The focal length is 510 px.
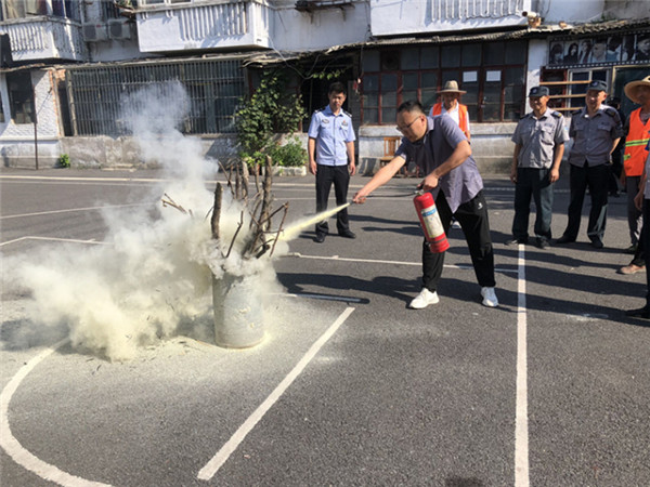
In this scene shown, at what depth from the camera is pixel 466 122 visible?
781cm

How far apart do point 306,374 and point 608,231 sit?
6.28m

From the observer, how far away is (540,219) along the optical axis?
23.1ft

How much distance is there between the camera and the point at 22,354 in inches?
164

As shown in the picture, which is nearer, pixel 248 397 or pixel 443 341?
pixel 248 397

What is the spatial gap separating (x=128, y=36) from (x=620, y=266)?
20626 mm

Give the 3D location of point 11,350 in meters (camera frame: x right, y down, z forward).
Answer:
(-2.60, 0.89, 4.25)

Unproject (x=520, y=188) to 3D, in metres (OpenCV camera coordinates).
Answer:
(2.73, -0.77, 7.15)

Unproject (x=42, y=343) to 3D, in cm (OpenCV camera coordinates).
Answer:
(-239, 85, 434)

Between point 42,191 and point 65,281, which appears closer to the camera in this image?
point 65,281

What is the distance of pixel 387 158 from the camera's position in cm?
1652

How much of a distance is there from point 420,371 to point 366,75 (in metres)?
14.7

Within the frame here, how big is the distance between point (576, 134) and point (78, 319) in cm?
650

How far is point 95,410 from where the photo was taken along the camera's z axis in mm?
3357

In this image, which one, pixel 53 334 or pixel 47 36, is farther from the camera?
pixel 47 36

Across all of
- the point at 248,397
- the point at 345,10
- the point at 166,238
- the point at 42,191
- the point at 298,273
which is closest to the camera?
the point at 248,397

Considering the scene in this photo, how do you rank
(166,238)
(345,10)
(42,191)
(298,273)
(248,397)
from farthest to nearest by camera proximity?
1. (345,10)
2. (42,191)
3. (298,273)
4. (166,238)
5. (248,397)

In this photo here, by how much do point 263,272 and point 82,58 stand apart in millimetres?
21829

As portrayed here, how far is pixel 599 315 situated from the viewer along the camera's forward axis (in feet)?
15.7

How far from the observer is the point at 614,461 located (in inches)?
109

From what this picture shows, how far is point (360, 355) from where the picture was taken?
13.3 ft

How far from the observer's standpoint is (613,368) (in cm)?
376

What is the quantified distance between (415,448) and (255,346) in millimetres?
1716
